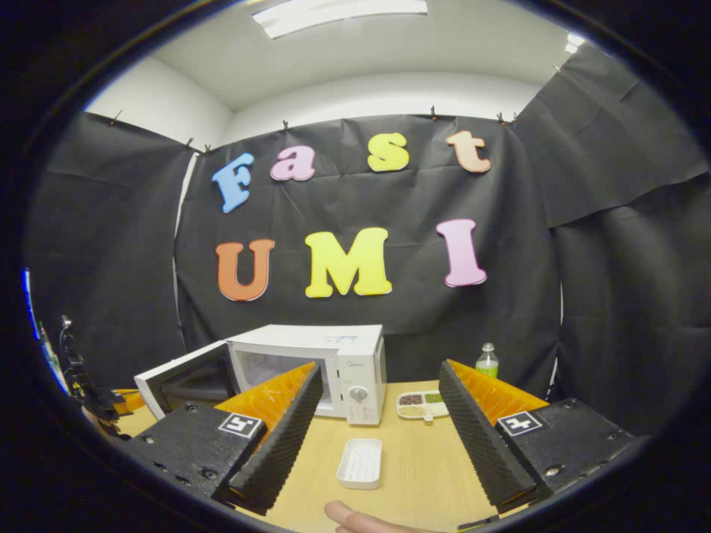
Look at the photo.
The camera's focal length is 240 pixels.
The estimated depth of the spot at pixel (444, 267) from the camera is 34 inches.
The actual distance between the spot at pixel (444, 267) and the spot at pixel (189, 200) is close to 55 inches.
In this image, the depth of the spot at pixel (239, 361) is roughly 22 inches.
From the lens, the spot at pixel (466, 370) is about 5 inches away.
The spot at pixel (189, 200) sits 42 inches from the camera.
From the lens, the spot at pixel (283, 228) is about 40 inches away.
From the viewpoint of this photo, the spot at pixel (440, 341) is 33 inches away.
